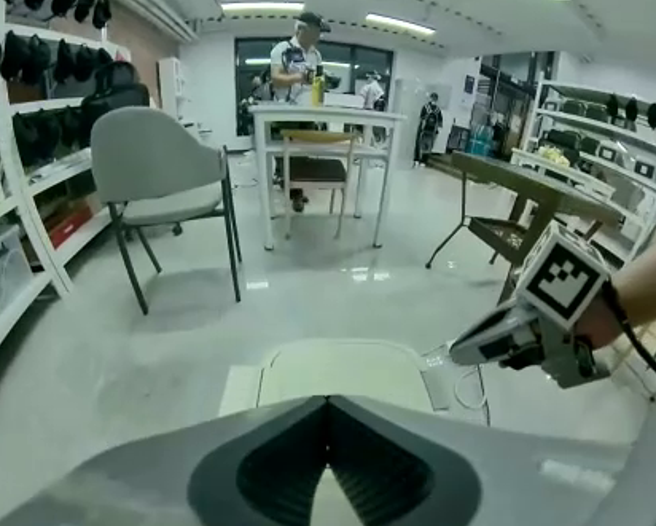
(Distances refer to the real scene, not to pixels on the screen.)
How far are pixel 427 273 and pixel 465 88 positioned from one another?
555.7 cm

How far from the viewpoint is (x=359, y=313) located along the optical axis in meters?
1.01

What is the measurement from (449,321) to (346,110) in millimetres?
1089

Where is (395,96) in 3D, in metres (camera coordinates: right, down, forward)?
(1.381, -3.373, 4.261)

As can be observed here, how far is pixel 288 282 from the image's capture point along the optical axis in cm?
114.8

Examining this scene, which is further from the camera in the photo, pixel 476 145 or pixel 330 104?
pixel 476 145

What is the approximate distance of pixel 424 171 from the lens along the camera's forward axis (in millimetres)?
4000

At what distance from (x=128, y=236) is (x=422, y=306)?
1.95 metres

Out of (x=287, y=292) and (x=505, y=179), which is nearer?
(x=505, y=179)

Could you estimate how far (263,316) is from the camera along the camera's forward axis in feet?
3.12

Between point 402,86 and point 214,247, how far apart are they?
4837mm

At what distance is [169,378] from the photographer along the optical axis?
0.67 m

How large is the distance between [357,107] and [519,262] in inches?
43.25

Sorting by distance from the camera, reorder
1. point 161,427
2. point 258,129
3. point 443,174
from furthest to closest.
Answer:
point 443,174
point 258,129
point 161,427

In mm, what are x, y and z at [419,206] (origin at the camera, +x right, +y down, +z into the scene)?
(909, -566, 2286)

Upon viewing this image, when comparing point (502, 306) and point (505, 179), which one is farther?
point (505, 179)

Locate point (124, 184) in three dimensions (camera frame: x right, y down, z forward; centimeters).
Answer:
(-60.4, -24.5, 57.0)

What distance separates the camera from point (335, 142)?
1.11 metres

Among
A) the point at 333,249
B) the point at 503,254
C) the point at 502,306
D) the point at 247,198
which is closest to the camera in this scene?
the point at 502,306

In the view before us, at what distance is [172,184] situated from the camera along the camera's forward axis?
25.11 inches

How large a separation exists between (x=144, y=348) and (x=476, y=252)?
1.99 meters

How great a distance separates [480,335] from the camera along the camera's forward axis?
24.0 cm

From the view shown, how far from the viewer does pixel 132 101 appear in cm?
96.8
